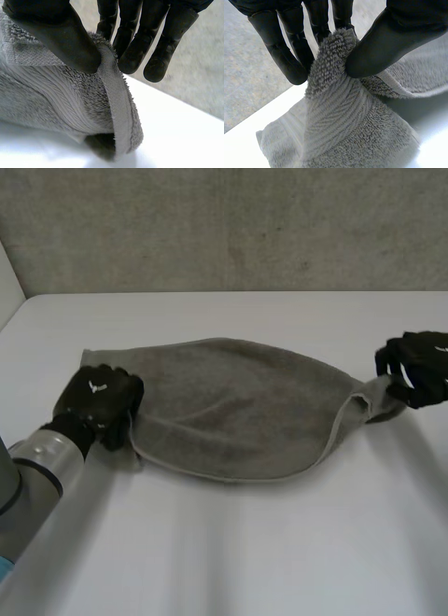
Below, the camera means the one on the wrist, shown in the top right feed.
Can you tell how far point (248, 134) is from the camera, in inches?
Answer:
17.0 inches.
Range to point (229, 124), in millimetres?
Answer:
554 millimetres.
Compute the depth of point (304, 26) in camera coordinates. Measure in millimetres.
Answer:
644 millimetres.
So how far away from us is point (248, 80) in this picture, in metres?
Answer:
0.567 metres.
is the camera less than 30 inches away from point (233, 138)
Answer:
Yes.
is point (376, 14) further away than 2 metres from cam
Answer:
No.
